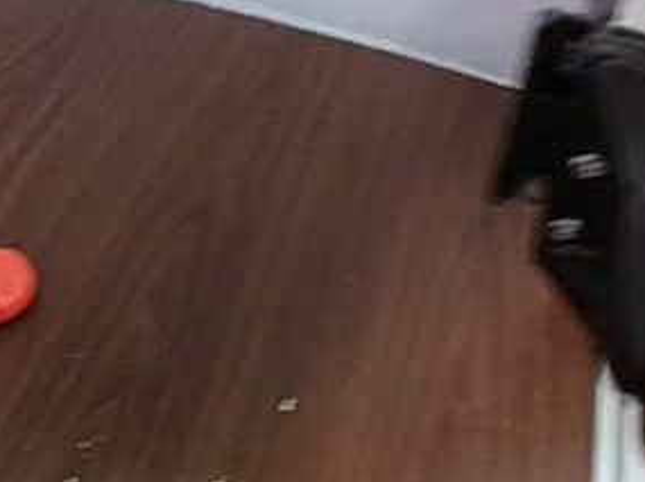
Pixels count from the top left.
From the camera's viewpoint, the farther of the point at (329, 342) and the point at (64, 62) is the point at (64, 62).
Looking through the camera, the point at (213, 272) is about 46.7 cm away.
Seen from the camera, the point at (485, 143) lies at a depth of 59.8 cm.
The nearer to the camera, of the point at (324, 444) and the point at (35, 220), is the point at (324, 444).
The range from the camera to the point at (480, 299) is 48.8 cm.
